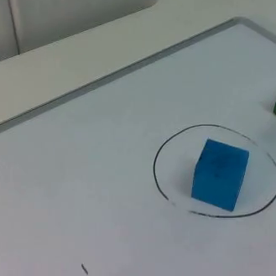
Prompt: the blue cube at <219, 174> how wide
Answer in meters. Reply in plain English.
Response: The blue cube at <219, 174> is roughly 0.051 meters across.

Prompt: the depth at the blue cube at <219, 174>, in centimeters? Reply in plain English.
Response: The distance between the lens and the blue cube at <219, 174> is 53.7 centimeters.

